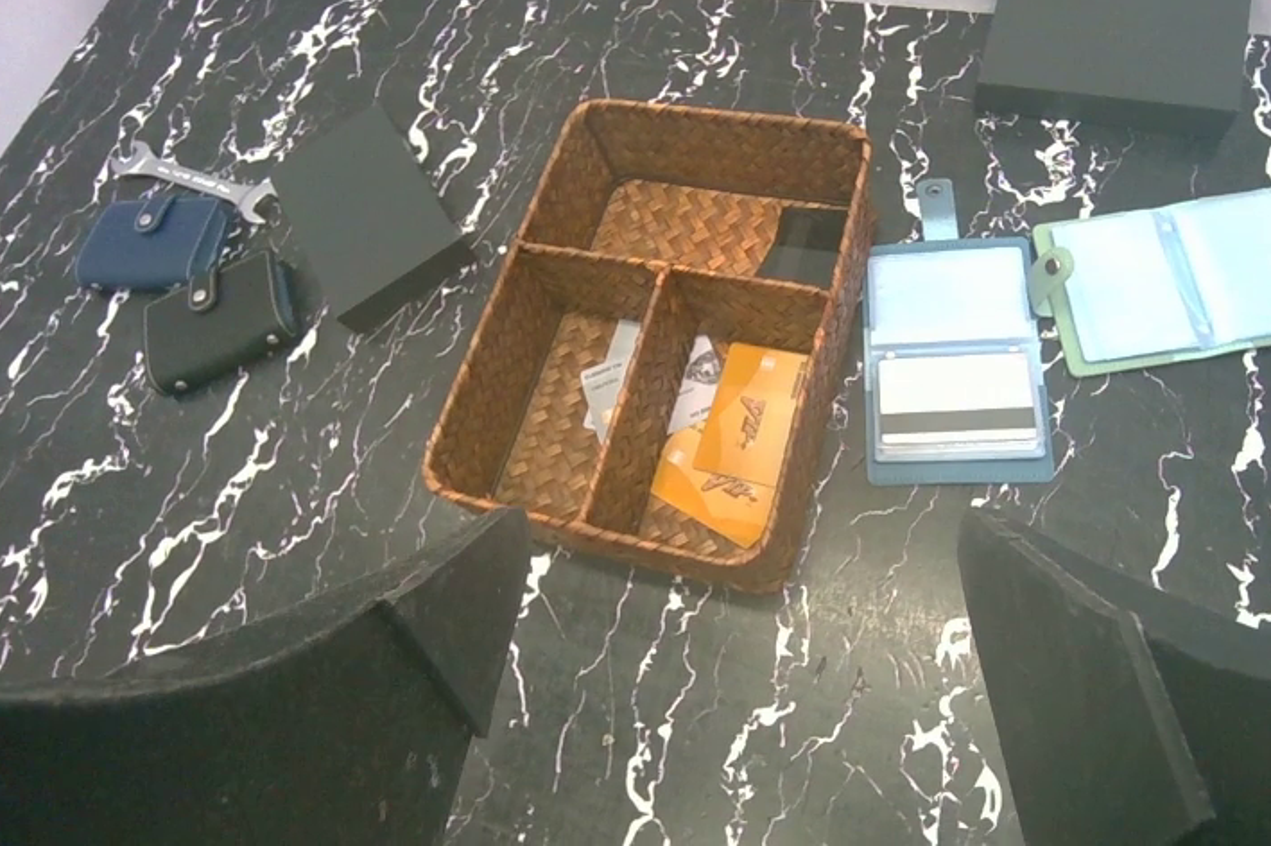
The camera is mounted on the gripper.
Q: Which of these is closer to the viewer: the brown wicker basket at column 669, row 181 or the orange-gold card at column 748, row 425?
A: The orange-gold card.
Q: Actual length of the card holder at column 221, row 321, please.
A: 0.110 meters.
